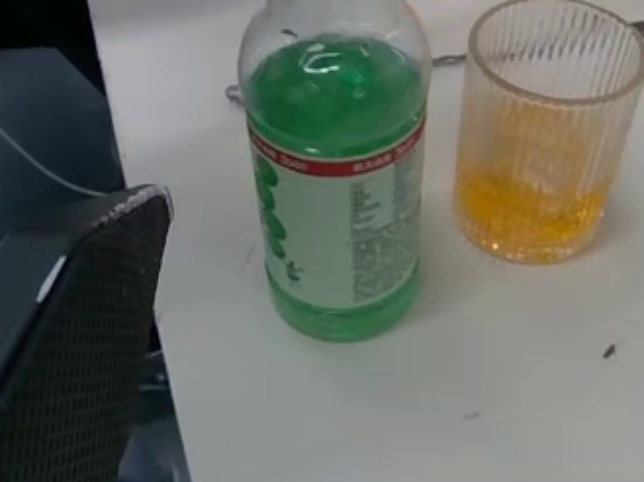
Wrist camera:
Seen from the camera, the spot at column 138, row 251 lies at a depth of 9.4 centimetres.
The photo places the spot at column 327, row 275 at a depth of 27.5 centimetres.
As far as I can tell, the spot at column 617, row 214 is 34.5 centimetres from the camera.
The 3D distance between the spot at column 617, row 214 and the spot at column 500, row 263 comes to 6.3 centimetres.
Of the spot at column 337, row 459 and the spot at column 400, row 24, the one farther from the camera is the spot at column 337, row 459.
The depth gap between the spot at column 500, row 263 and the farther spot at column 228, row 102 is 6.7 centimetres.
The distance separating the spot at column 327, row 275 and the spot at column 138, row 251 is roughly 18.3 centimetres.
